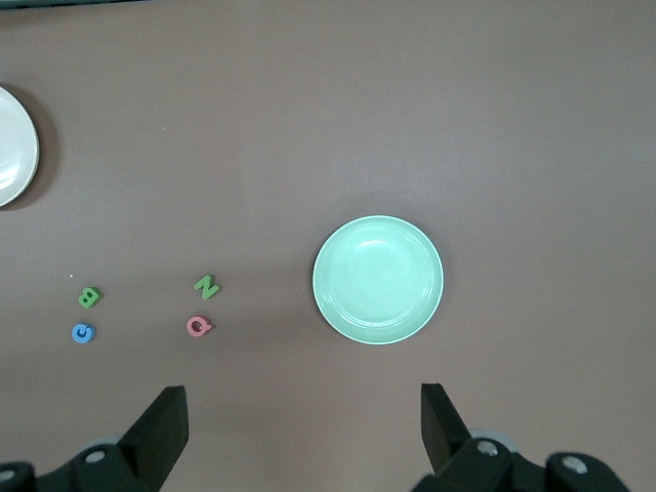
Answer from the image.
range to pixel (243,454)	65.6 cm.
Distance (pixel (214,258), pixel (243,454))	33.0 cm.
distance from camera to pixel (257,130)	61.4 cm.
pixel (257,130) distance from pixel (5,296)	49.7 cm.
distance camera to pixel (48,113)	62.0 cm.
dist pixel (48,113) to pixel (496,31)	70.5 cm.
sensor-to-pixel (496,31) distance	59.3 cm.
